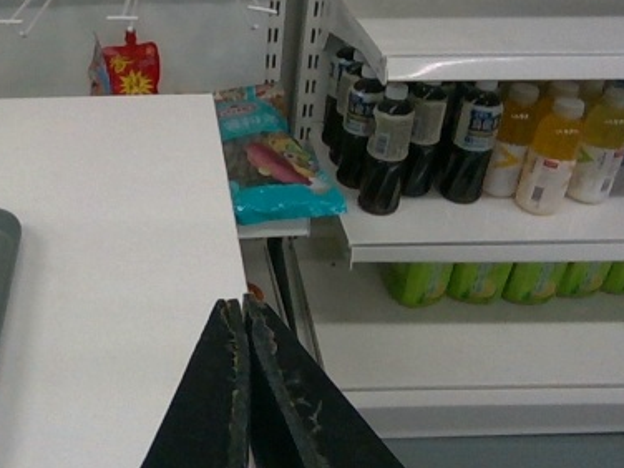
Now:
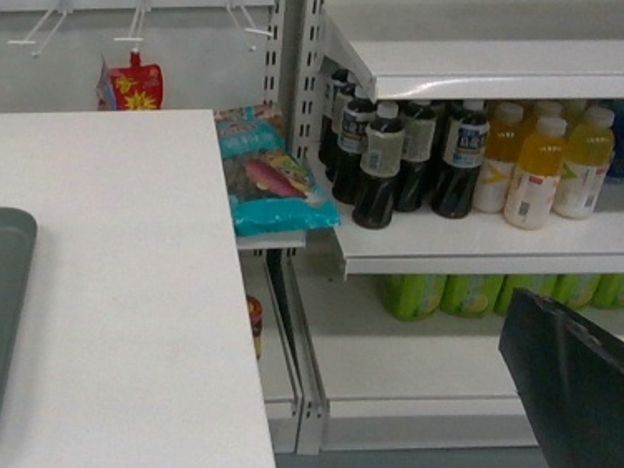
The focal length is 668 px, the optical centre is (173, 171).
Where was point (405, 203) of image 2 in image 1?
[413, 187]
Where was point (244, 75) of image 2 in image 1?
[245, 53]
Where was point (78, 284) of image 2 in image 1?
[66, 294]
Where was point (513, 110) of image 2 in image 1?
[528, 90]
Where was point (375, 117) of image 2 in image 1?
[383, 98]
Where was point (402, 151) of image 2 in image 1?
[411, 134]
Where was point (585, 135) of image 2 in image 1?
[602, 116]
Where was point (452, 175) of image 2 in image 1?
[462, 158]
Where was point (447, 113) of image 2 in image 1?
[458, 94]
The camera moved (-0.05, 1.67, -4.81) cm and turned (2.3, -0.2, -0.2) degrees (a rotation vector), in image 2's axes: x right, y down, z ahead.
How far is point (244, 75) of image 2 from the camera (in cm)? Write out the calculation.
Match in image 1: (245, 53)
Lens distortion: small
With the camera's turn undone = (245, 53) rotated by (-2.3, 0.2, 0.2) degrees = (247, 81)
Shift in y = 81 − 75 = 6 px, too small to triangulate
Estimated depth ≈ 121.3 cm
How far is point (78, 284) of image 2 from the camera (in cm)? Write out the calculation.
Match in image 1: (66, 294)
Lens distortion: small
With the camera's turn undone = (66, 294) rotated by (-2.3, 0.2, 0.2) degrees = (67, 321)
Shift in y = 321 − 284 = 37 px
Pixels from centre = 321 − 171 = 150 px
Depth = (focal length × move down − pixels from centre × move ahead) ÷ shift = (668 × 1.67 − 150 × (-4.81)) ÷ 37 = (1115.56 − (-721.5)) ÷ 37 = 1837.06 ÷ 37 = 49.7 cm
